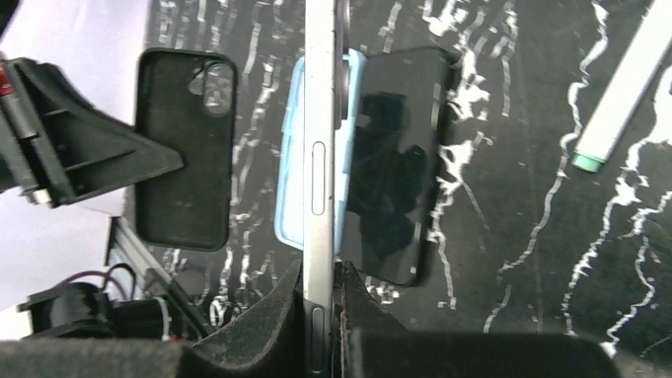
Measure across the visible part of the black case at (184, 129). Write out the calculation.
Physical span ≈ 15.2 cm
Opposite edges: (177, 248), (189, 51)
Span in pixels = √((189 − 177)² + (248 − 51)²) = 197 px
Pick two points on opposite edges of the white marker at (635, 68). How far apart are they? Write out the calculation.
Physical span ≈ 1.4 cm
Opposite edges: (621, 61), (652, 78)
Span in pixels = √((652 − 621)² + (78 − 61)²) = 35 px
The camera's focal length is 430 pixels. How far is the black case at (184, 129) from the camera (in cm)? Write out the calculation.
Depth = focal length × physical span ÷ span in pixels = 430 × 15.2 ÷ 197 = 33.2 cm
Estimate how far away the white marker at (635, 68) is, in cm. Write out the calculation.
Depth = focal length × physical span ÷ span in pixels = 430 × 1.4 ÷ 35 = 17.2 cm
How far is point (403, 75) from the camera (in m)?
0.27
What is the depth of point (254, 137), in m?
0.41
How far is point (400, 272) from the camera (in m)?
0.27
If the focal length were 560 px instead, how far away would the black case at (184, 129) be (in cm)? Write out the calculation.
Depth = focal length × physical span ÷ span in pixels = 560 × 15.2 ÷ 197 = 43.2 cm
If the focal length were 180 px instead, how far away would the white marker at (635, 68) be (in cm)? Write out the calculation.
Depth = focal length × physical span ÷ span in pixels = 180 × 1.4 ÷ 35 = 7.2 cm
